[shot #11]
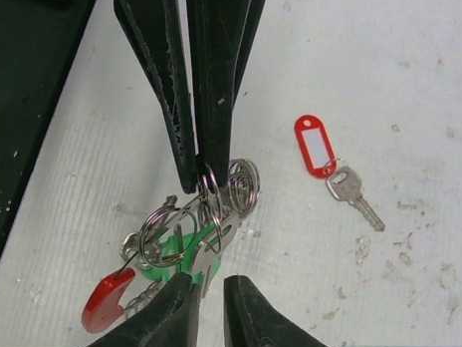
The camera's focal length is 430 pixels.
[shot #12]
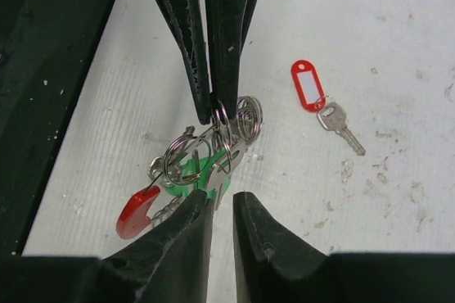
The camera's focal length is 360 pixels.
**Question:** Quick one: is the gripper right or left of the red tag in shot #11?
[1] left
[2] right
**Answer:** [1] left

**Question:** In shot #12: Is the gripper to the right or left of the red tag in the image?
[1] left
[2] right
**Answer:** [1] left

